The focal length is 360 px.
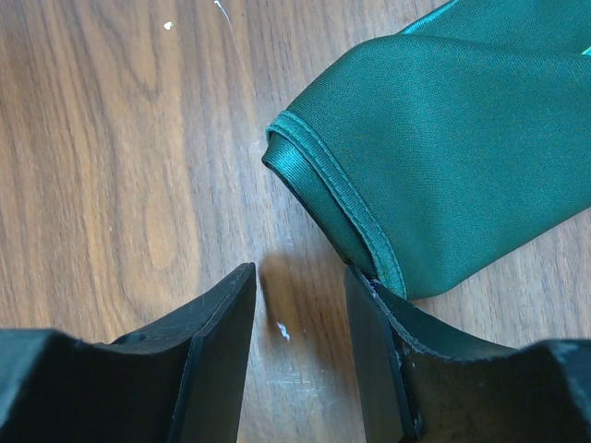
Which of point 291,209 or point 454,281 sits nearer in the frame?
point 454,281

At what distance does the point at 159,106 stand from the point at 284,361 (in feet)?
0.431

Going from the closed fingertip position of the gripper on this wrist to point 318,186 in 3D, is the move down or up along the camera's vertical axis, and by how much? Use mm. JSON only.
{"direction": "up", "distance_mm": 31}

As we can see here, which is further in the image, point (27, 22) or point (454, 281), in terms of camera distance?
point (27, 22)

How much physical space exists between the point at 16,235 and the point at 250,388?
0.148m

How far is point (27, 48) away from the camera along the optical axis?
0.187 m

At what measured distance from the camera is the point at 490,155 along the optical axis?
0.124 meters

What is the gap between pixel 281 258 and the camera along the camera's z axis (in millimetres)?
160

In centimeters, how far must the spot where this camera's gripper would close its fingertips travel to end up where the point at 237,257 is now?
3.2

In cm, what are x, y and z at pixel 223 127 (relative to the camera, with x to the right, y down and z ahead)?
(-3.6, -4.5, 16.4)

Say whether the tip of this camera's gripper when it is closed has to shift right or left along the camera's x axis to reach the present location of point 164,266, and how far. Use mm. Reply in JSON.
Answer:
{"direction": "left", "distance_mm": 64}

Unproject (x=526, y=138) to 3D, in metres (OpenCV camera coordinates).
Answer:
(0.077, -0.031, 0.124)

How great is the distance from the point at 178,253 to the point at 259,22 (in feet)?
0.363

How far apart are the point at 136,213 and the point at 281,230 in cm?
7.3

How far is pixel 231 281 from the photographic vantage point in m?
0.119

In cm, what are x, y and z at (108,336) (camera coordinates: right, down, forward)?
(-9.7, 5.4, 18.0)

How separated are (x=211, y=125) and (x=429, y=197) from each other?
0.102 m

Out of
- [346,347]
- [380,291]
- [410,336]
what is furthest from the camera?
[346,347]

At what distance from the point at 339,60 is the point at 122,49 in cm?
11.7

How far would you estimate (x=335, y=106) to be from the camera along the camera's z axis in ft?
0.376

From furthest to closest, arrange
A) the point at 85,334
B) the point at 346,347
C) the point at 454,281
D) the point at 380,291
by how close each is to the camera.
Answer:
1. the point at 85,334
2. the point at 346,347
3. the point at 454,281
4. the point at 380,291

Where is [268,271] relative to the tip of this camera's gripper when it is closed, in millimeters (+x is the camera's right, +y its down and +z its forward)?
(-14, 2, 12)

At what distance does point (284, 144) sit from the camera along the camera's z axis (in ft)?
0.377

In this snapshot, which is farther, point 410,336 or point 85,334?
point 85,334

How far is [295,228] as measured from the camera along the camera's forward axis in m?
0.158

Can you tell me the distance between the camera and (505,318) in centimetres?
14.1

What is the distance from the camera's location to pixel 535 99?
12.4cm
